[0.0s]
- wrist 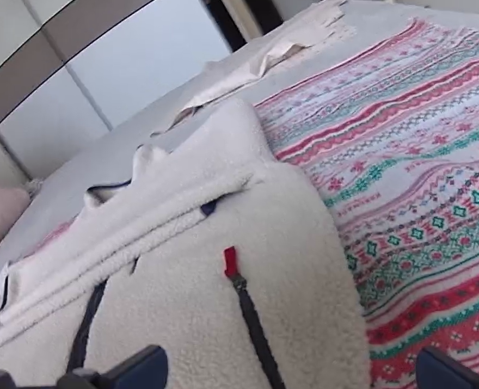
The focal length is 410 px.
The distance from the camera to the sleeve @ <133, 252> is four hundred fifty-two millimetres.
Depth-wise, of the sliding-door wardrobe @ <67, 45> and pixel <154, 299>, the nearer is pixel <154, 299>.
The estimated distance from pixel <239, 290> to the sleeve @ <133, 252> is two hundred six millimetres.
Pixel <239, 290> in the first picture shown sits two hundred eighty-six millimetres from the camera.
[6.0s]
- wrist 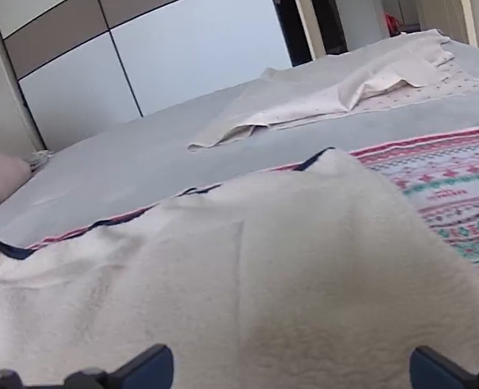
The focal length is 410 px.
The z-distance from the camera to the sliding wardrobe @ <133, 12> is one thousand nine hundred eighty-five millimetres.
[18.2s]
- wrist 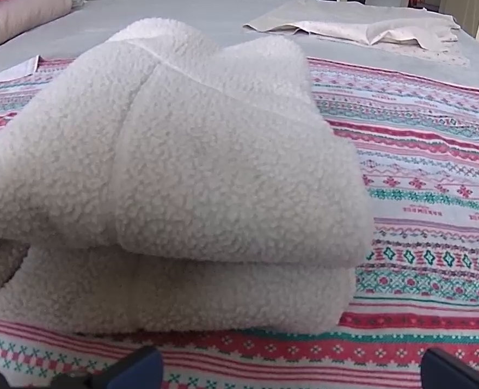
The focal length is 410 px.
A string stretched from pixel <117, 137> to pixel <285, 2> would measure one thousand three hundred five millimetres.
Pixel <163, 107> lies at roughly two hundred forty-five millimetres from the camera.
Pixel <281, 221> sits one hundred ninety-seven millimetres from the camera.
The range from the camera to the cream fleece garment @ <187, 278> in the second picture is two hundred seventy-eight millimetres.
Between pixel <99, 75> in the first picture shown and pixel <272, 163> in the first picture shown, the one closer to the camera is pixel <272, 163> in the first picture shown.
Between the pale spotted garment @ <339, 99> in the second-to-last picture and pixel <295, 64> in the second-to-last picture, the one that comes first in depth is the pale spotted garment @ <339, 99> in the second-to-last picture.
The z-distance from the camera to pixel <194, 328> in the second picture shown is two hundred twenty-eight millimetres.
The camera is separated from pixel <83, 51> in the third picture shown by eight hundred forty-eight millimetres.
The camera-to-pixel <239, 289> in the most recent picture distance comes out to two hundred thirty-one millimetres.
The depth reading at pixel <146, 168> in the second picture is seven hundred sixty-four millimetres.
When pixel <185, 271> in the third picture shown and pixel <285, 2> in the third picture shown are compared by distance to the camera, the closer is pixel <185, 271> in the third picture shown.
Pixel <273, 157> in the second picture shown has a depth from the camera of five hundred seventy-eight millimetres.
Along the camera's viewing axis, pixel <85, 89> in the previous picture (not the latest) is two thousand two hundred one millimetres out.
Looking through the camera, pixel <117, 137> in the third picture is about two hundred nineteen millimetres away.
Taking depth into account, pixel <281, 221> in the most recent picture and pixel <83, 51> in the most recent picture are eight hundred thirty-two millimetres apart.
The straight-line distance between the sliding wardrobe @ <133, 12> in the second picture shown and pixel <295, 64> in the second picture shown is nine hundred six millimetres.
